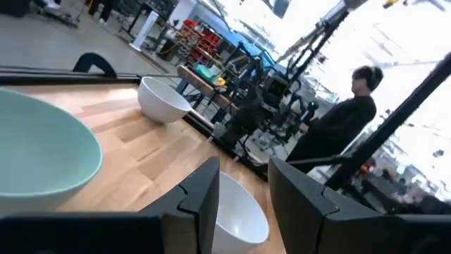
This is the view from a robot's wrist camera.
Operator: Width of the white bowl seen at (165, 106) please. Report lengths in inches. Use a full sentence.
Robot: To fit around the white bowl seen at (165, 106), the fingers should spread 5.0in.
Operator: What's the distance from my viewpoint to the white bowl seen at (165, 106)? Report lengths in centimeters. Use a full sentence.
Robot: The camera sees the white bowl seen at (165, 106) at a depth of 56.5cm.
